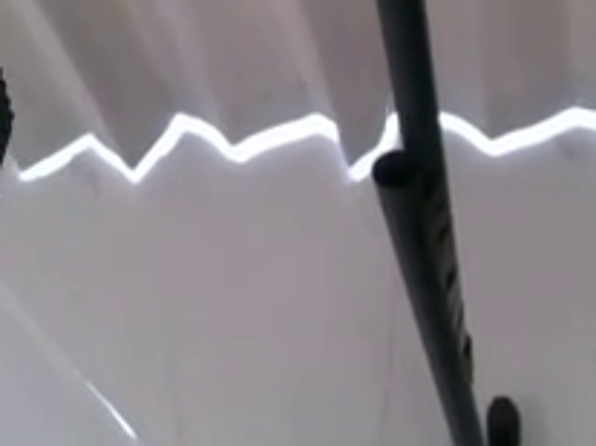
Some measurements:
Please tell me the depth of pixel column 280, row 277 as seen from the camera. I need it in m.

Approx. 1.324 metres

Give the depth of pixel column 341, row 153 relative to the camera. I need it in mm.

Approx. 1409 millimetres

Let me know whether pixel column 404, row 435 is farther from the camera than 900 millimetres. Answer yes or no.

Yes

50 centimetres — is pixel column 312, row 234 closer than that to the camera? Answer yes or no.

No

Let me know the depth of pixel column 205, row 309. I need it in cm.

Approx. 132.4 centimetres

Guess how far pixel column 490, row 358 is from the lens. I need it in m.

Approx. 1.198 metres

